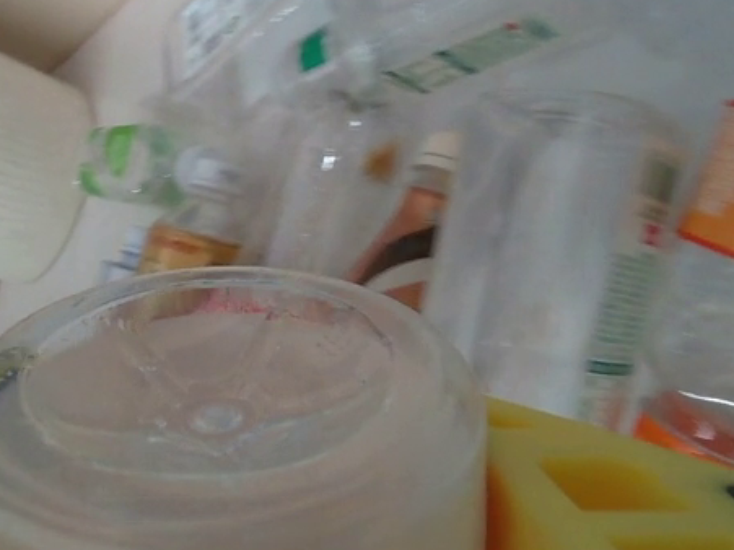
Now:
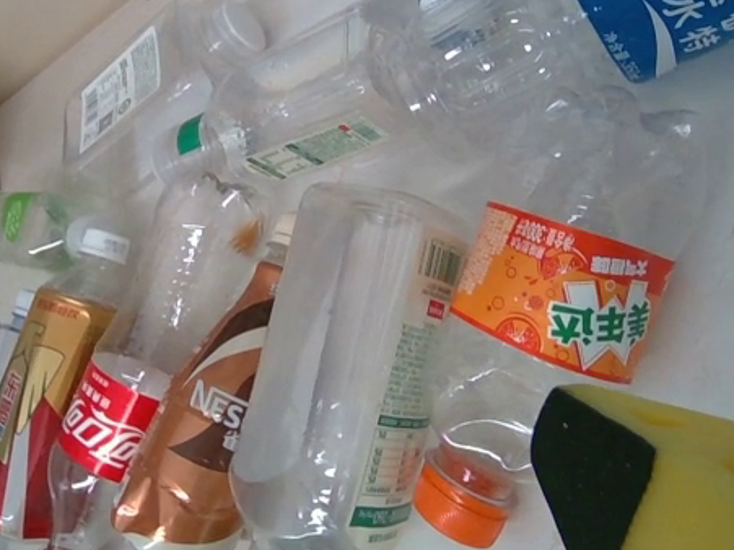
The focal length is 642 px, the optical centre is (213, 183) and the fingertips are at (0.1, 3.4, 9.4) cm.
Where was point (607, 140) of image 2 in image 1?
out of view
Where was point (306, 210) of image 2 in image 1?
[474, 126]
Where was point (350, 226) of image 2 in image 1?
[534, 142]
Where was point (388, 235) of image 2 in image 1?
[587, 148]
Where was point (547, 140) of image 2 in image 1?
out of view
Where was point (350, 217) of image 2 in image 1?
[533, 130]
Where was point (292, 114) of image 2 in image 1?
[440, 16]
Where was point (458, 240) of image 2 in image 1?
[677, 150]
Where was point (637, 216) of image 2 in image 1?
out of view
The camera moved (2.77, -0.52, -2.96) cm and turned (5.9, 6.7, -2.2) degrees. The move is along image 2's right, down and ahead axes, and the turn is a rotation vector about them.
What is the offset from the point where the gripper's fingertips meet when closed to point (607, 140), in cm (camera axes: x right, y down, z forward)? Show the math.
Match in image 1: out of view, so can't triangulate
Estimated depth: about 19.6 cm
Right of the camera: about 12.2 cm
Down from the camera: about -1.3 cm
Offset = (right, down, depth) - fingertips = (12.2, -1.3, 19.6) - (0.1, 3.4, 9.4) = (12.1, -4.7, 10.2) cm
Would the fingertips close on that exact spot? no
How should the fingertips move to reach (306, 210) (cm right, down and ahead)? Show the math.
Match in image 1: (474, 126)
Lens distortion: small
Without the rotation = (474, 126) rotated by (-5.9, -6.7, 2.2) degrees = (390, 201)
Parallax in x = 390 - 306 = 84 px
Pixels from centre = 390 - 213 = 177 px
Depth = (focal length * move right - pixels from centre * move ahead) / parallax = (642 * 2.77 - 177 * (-2.96)) / 84 = (1778.34 - (-523.92)) / 84 = 2302.26 / 84 = 27.4 cm
Right of the camera = (x - centre x) * depth / focal length = (306 - 213) * 27.4 / 642 = 4.0 cm
Down from the camera = (y - centre y) * depth / focal length = (210 - 183) * 27.4 / 642 = 1.2 cm
Offset = (right, down, depth) - fingertips = (4.0, 1.2, 27.4) - (0.1, 3.4, 9.4) = (3.9, -2.2, 18.0) cm
Would the fingertips close on that exact spot? no
